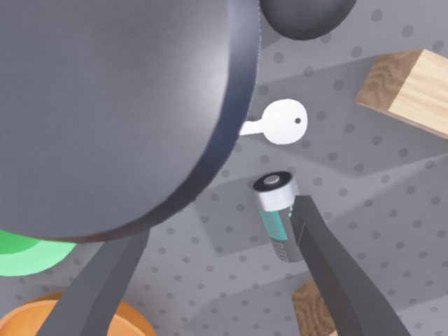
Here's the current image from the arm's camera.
What is the distance between the camera and the spot at [306, 323]? No need to be exact.
Answer: Seen from the camera, the spot at [306, 323] lies at a depth of 17 centimetres.
Quick check: how far is the battery at pixel [277, 211] from the key at pixel [280, 121]? No need to be exact.
Answer: The straight-line distance between the battery at pixel [277, 211] and the key at pixel [280, 121] is 5 centimetres.
If you stretched a string from the can at pixel [118, 110] straight to the spot at [274, 12], how long would it be? No need to be exact.
Answer: The segment joining the can at pixel [118, 110] and the spot at [274, 12] has a length of 10 centimetres.
How much further from the lens than the can at pixel [118, 110] is the key at pixel [280, 121]? No need to be exact.
Answer: The depth gap between the can at pixel [118, 110] and the farther key at pixel [280, 121] is 12 centimetres.
Give the depth of the spot at [304, 271] relative to the camera. No need to be exact.
Answer: Seen from the camera, the spot at [304, 271] lies at a depth of 19 centimetres.
Need depth of the battery at pixel [277, 211] from the camera. No need to be exact.
Answer: The depth of the battery at pixel [277, 211] is 15 centimetres.
What is the depth value of the spot at [90, 246]? No need to be exact.
Answer: The spot at [90, 246] appears at a camera distance of 19 centimetres.
